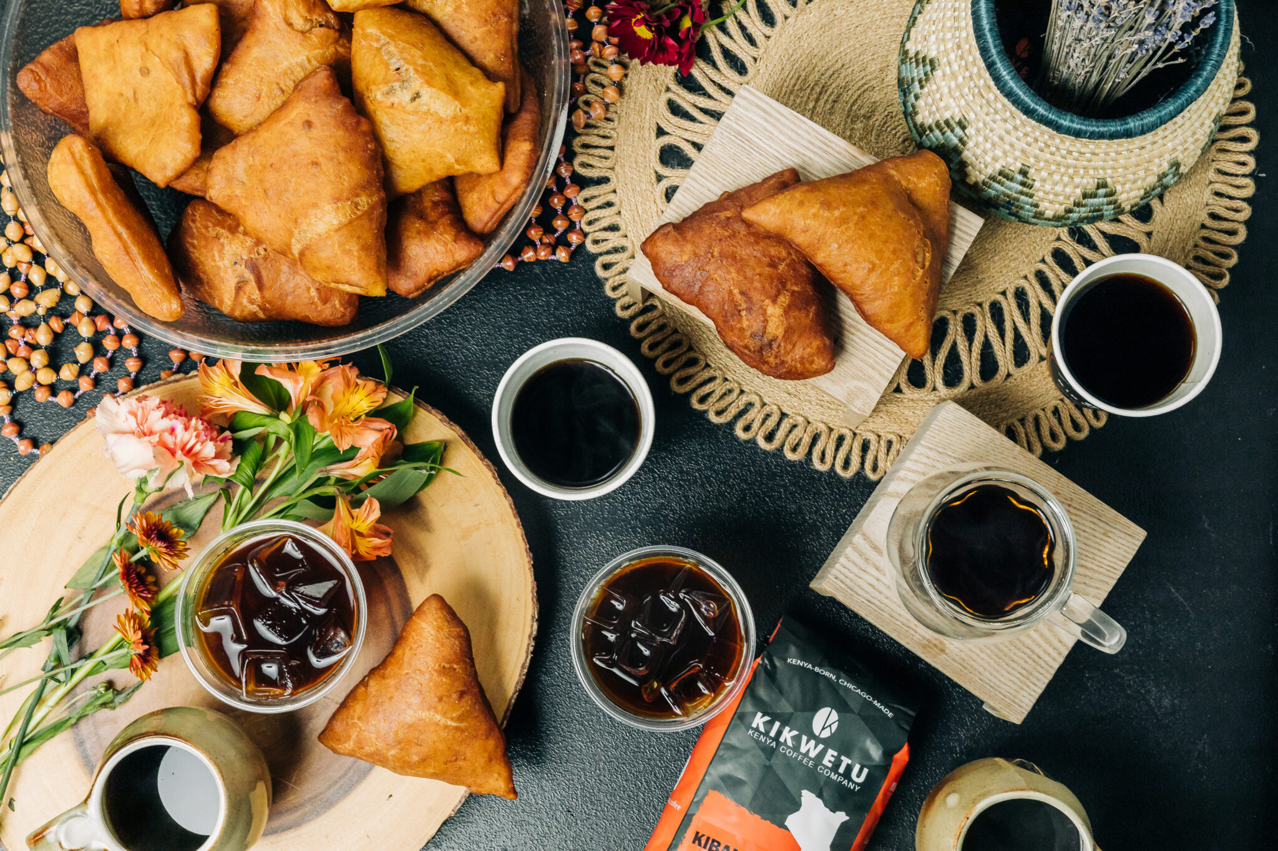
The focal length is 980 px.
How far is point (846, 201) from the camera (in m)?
0.493
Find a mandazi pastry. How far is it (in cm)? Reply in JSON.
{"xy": [311, 186], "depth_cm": 46.1}
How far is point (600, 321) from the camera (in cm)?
61.3
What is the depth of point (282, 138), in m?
0.460
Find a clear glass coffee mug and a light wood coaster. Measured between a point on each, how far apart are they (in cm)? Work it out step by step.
Clear glass coffee mug: at (965, 620), depth ≈ 49.2 cm
Light wood coaster: at (814, 157), depth ≈ 55.3 cm
Difference in the image plane ≈ 25.7 cm
Depth difference = 55.3 - 49.2 = 6.1 cm
Straight-line distance = √(difference in the image plane² + depth difference²) = √(25.7² + 6.1²) = 26.4 cm
